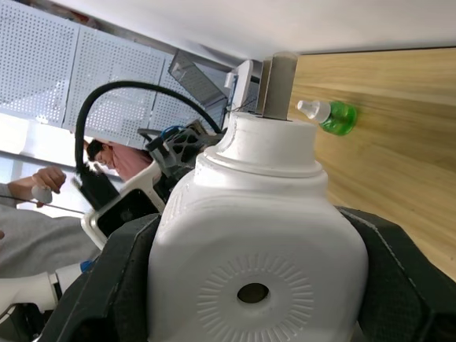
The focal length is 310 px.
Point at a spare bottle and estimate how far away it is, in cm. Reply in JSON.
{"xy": [329, 114], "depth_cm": 42.4}
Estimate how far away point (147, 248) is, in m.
0.083
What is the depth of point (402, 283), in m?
0.064
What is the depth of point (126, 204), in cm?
20.5
